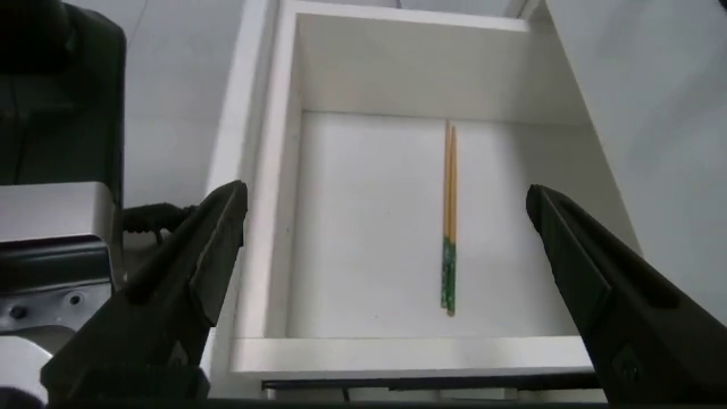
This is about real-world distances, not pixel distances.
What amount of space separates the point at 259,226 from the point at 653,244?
226 mm

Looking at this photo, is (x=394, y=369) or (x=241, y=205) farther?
(x=394, y=369)

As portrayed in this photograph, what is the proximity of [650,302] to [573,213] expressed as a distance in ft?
0.10

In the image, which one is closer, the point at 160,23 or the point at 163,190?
the point at 163,190

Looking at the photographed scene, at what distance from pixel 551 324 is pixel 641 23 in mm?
263

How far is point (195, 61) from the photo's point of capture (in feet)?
3.14

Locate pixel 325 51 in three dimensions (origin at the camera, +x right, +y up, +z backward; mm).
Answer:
(-36, 147, -356)

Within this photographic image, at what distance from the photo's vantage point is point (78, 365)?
0.06 m

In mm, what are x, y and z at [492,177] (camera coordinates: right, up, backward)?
(150, 30, -427)

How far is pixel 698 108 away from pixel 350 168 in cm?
30.5

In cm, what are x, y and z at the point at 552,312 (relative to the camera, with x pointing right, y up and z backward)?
(18.4, -10.6, -35.7)

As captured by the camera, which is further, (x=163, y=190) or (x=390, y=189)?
(x=163, y=190)

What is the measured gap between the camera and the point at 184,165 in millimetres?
817

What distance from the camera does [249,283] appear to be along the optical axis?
0.22 meters

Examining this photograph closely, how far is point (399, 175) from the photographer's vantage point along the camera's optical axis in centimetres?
42.3

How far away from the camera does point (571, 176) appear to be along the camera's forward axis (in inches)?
17.06

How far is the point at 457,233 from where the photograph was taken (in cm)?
39.3

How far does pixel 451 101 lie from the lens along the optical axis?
406 mm

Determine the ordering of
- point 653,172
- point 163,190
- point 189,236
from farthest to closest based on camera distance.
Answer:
1. point 163,190
2. point 653,172
3. point 189,236

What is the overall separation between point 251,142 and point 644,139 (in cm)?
23.5

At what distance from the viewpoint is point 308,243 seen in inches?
14.97

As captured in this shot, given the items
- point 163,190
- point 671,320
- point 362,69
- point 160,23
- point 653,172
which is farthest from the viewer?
point 160,23
